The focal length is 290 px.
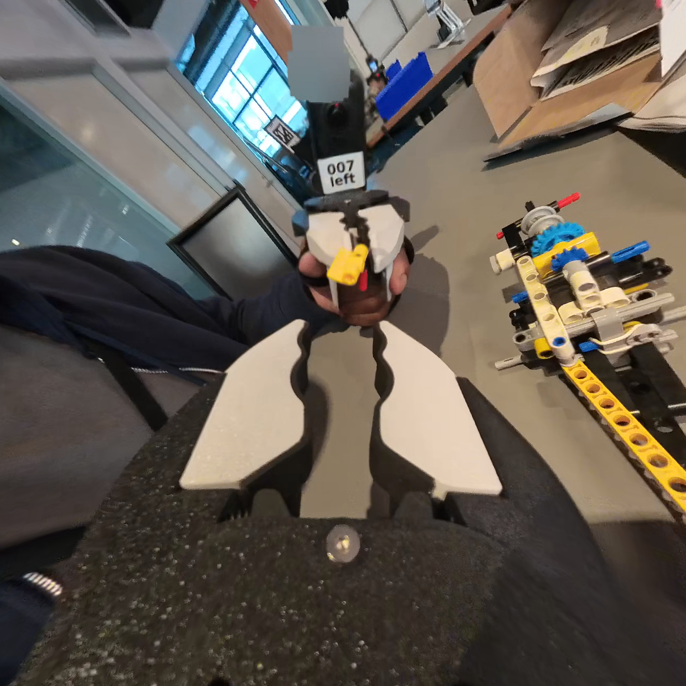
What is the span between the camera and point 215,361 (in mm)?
310

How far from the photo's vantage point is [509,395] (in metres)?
0.169

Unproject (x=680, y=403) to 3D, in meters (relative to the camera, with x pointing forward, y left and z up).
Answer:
(0.108, -0.127, -0.023)

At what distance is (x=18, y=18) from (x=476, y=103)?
10.950 feet

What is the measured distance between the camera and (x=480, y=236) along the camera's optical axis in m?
0.275

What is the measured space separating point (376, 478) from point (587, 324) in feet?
0.388

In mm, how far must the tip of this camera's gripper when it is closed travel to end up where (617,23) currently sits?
407

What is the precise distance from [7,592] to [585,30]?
62.6 centimetres

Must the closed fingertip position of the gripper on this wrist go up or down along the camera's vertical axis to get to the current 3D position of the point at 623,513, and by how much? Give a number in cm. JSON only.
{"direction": "down", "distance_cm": 7.6}

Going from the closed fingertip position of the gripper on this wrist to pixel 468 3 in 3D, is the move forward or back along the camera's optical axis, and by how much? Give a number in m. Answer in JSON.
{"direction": "forward", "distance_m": 2.837}

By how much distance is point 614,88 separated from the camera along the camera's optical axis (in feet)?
0.859

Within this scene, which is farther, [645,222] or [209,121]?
[209,121]

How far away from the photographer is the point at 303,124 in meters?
4.038

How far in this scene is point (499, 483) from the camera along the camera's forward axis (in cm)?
6.4

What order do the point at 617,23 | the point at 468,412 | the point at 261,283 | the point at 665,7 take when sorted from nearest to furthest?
1. the point at 468,412
2. the point at 665,7
3. the point at 617,23
4. the point at 261,283

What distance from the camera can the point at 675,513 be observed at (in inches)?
4.11

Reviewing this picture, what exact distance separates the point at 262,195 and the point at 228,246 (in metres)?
3.415

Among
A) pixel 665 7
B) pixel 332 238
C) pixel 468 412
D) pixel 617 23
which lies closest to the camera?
pixel 468 412

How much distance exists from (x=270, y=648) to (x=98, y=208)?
3.100 meters

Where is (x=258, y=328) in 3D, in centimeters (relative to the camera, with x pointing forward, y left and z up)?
(40.9, 12.1, 2.1)

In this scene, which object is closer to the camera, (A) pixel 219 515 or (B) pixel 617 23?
(A) pixel 219 515

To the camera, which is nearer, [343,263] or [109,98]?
[343,263]

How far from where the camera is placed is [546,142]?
0.933ft

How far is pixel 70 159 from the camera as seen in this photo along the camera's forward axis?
206.9 centimetres

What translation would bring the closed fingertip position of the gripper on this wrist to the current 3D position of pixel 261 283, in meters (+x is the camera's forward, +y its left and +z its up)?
(0.713, 0.242, 0.170)

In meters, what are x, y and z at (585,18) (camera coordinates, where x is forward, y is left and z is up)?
(0.295, -0.249, 0.333)

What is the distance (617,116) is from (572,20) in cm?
18.0
